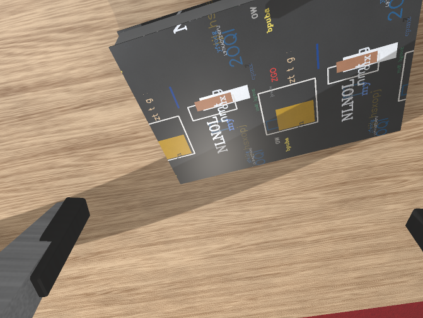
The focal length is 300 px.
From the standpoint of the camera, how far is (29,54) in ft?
0.735

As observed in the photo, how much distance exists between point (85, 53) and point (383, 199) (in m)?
0.347

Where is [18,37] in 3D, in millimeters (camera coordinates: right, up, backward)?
(-136, 85, -216)

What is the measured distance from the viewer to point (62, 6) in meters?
0.204

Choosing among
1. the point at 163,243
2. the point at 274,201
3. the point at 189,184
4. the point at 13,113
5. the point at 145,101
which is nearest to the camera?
the point at 145,101

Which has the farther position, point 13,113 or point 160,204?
point 160,204

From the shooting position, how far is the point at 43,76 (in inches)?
9.26

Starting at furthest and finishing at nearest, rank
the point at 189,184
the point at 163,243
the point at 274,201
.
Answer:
the point at 163,243 > the point at 274,201 > the point at 189,184

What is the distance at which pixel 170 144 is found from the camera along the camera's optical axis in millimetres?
248

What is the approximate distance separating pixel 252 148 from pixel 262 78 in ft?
0.207

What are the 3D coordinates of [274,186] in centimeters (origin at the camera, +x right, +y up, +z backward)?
(6.9, -3.0, -33.1)

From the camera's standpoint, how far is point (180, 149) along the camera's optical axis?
25.2 centimetres

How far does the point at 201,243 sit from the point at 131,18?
280mm

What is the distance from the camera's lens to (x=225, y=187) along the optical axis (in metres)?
0.328

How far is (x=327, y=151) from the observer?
0.301 meters

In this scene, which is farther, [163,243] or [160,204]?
[163,243]

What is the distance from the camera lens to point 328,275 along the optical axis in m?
0.473

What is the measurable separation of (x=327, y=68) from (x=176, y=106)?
0.111 m

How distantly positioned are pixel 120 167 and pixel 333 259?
33.3 centimetres

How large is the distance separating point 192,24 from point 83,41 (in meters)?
0.086

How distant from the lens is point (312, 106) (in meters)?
0.231

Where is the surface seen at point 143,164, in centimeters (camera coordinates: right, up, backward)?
(-6.7, -0.5, -30.0)
